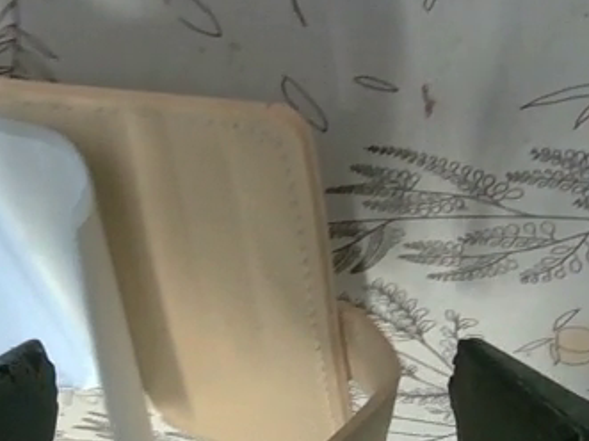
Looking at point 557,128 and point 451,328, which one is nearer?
point 557,128

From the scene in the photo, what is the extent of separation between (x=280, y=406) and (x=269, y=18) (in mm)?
91

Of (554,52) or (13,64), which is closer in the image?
(554,52)

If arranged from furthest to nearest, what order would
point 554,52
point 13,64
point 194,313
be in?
point 194,313, point 13,64, point 554,52

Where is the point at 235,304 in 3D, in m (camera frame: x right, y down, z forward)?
(-0.013, 0.018, 0.162)

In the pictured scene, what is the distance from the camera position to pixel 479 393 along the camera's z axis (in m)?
0.133

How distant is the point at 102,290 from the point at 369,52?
0.255 feet

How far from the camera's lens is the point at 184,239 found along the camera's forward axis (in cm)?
15.6

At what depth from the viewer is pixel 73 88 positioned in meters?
0.145

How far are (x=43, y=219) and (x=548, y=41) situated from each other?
0.342 ft

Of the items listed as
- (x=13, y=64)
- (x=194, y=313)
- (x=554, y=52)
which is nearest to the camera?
(x=554, y=52)

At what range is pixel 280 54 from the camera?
0.434ft

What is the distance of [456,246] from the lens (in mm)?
155

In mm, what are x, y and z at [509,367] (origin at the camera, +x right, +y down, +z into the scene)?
(36, 25, 129)

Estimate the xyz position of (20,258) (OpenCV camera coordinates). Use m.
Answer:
(-0.063, 0.009, 0.174)

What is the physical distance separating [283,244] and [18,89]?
0.059 metres

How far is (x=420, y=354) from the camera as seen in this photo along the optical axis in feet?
0.597

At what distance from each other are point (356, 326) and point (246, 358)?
2.6cm

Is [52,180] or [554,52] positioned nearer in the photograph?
[554,52]

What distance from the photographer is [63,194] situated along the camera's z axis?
0.508 feet

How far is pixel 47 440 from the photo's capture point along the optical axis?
13.9cm

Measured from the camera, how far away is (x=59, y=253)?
0.168 meters

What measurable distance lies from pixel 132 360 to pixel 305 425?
1.74 inches
